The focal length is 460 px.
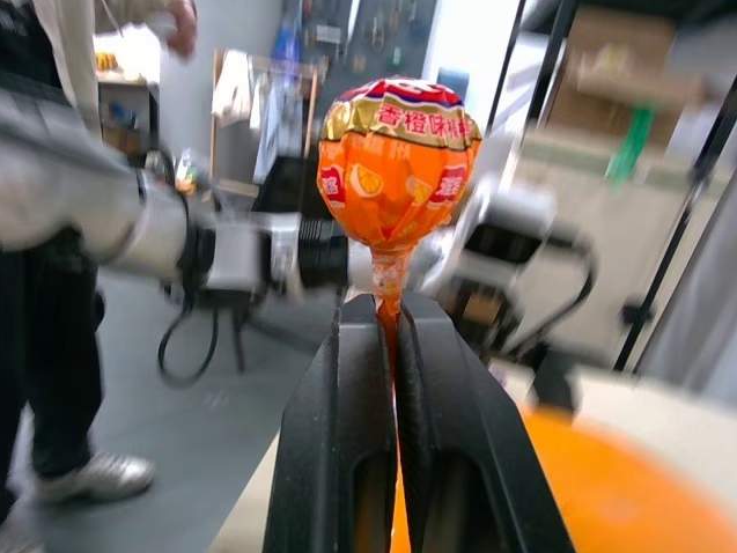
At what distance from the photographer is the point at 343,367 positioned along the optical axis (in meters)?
0.070

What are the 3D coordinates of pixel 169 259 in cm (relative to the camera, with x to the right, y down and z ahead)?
(-13.4, -1.1, 30.3)

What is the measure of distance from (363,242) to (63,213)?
0.229 metres

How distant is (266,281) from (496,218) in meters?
0.180

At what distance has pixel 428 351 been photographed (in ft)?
0.245

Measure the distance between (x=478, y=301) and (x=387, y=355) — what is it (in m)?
0.212

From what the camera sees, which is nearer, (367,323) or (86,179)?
(367,323)

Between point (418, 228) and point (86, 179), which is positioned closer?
point (418, 228)

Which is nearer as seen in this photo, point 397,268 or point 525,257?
point 397,268

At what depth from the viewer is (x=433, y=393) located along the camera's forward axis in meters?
0.065

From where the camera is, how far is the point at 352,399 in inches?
2.51

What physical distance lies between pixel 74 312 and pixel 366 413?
1082 millimetres

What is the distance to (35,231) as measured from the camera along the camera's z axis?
23.9 centimetres

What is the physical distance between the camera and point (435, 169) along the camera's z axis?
0.279ft

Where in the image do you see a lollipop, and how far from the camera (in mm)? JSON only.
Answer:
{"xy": [397, 162], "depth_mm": 84}

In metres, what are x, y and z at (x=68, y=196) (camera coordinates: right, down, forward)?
(-0.163, -0.044, 0.243)

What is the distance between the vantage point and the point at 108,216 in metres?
0.262

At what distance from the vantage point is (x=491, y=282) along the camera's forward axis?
26.9cm
